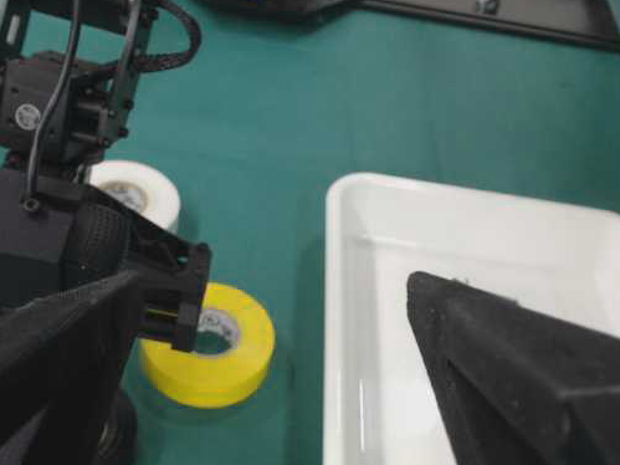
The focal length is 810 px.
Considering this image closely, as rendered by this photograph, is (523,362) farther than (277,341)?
No

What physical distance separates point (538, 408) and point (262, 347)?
35.7 cm

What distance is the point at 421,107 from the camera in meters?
0.675

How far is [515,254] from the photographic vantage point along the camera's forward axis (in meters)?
0.560

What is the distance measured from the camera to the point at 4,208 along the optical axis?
273 mm

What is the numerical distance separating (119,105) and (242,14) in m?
0.423

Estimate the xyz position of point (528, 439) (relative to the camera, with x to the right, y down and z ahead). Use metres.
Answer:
(0.027, 0.025, 0.099)

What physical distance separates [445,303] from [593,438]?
54 mm

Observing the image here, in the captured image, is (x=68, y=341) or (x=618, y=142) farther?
(x=618, y=142)

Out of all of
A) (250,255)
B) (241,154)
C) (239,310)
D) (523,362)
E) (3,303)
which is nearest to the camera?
(523,362)

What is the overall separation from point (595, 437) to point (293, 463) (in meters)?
0.356

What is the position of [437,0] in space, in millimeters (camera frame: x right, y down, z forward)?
(125, -227, 803)

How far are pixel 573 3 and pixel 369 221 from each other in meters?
0.462

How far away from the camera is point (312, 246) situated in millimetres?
534

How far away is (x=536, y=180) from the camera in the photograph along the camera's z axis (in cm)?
63.5

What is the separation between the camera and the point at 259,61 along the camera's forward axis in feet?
2.214

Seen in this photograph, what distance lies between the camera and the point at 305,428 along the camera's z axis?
43.5cm

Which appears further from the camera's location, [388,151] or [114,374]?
[388,151]

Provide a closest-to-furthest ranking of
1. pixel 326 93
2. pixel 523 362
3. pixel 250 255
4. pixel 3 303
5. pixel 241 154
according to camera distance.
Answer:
pixel 523 362 < pixel 3 303 < pixel 250 255 < pixel 241 154 < pixel 326 93

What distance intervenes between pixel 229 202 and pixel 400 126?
0.576 feet

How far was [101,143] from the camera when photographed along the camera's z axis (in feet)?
0.999

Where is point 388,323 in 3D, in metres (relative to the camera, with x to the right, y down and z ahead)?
(0.049, 0.057, 0.500)

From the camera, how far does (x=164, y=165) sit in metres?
0.560
